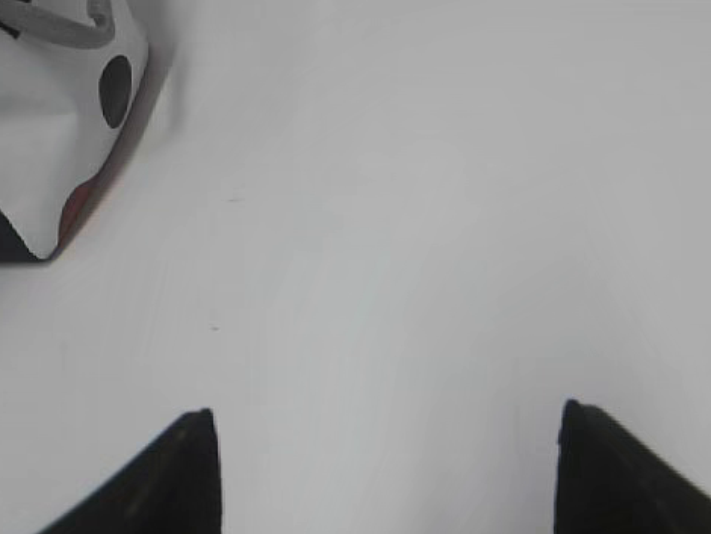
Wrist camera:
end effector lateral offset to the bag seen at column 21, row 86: 7.7 inches to the left
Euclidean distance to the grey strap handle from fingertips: 14.5 inches
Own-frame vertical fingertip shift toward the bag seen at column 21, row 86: up
